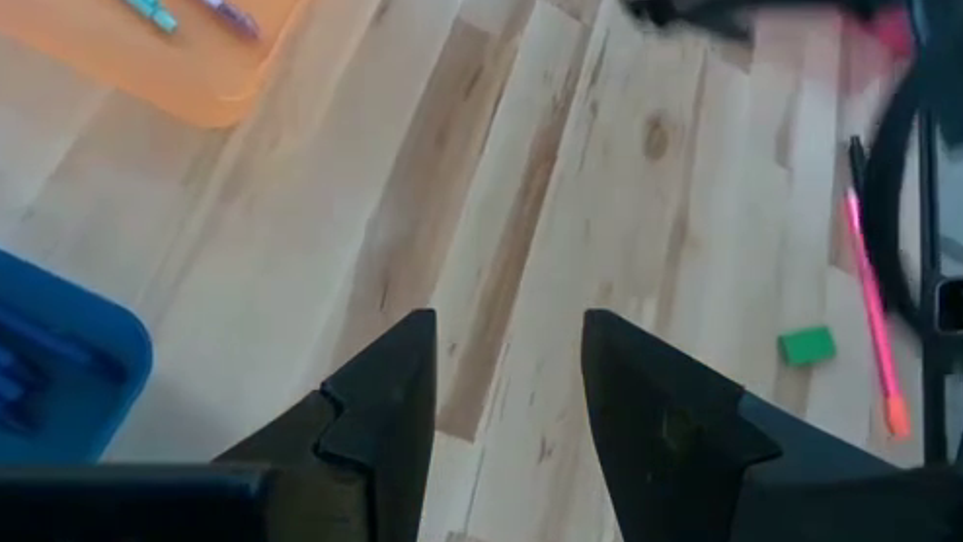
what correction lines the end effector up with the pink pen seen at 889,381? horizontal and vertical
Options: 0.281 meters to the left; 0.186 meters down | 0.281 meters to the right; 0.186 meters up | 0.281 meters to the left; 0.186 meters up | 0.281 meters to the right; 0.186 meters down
0.281 meters to the right; 0.186 meters down
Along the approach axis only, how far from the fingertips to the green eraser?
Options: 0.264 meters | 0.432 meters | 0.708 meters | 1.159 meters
0.264 meters
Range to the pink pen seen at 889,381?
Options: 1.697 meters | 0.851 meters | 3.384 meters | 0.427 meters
0.427 meters
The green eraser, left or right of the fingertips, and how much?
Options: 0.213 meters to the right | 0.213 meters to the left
0.213 meters to the right
